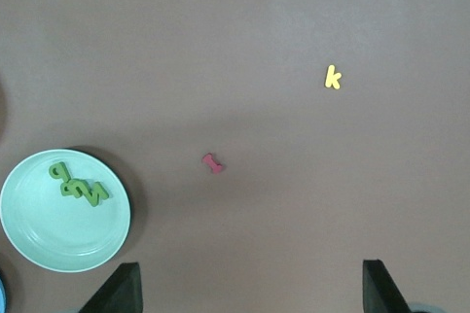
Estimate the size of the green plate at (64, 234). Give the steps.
Actual size: about 19.7 cm
Opposite edges: (0, 210), (129, 210)
Apparent size = 129 - 0 = 129 px
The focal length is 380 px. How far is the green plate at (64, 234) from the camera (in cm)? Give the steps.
Distance from the camera = focal length * actual size / apparent size = 380 * 19.7 / 129 = 58.0 cm
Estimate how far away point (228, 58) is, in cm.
57.0
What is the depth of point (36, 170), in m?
0.580
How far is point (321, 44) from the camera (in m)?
0.570
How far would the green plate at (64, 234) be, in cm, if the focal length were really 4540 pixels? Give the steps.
Distance from the camera = focal length * actual size / apparent size = 4540 * 19.7 / 129 = 693.3 cm
